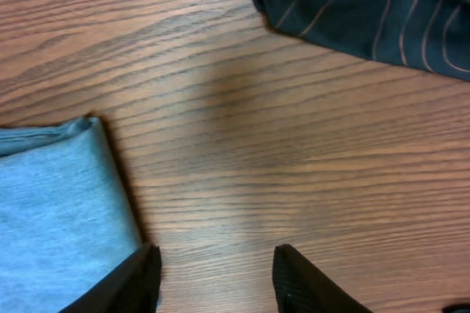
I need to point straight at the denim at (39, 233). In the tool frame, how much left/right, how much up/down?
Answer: Left 6.4 inches, down 3.9 inches
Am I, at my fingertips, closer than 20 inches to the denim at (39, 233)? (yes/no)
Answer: Yes
